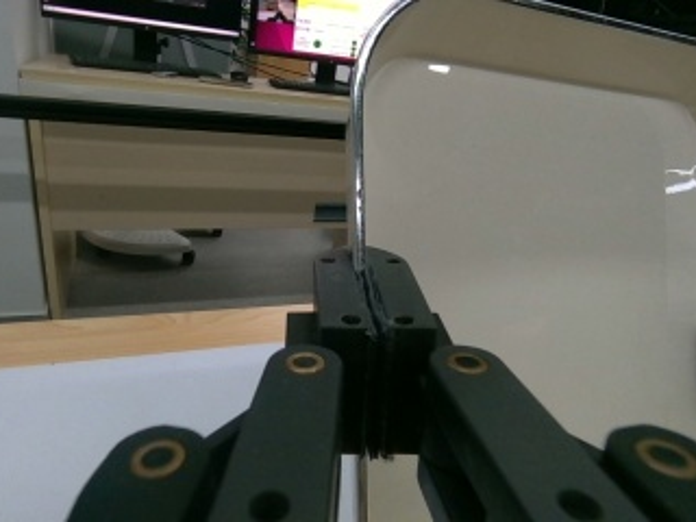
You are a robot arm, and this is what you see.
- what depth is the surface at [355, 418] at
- Roughly 8.1 cm.
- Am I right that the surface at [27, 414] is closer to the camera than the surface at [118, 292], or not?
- Yes.
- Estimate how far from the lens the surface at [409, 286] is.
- Roughly 9.2 cm.
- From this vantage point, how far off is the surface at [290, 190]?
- Roughly 143.8 cm.
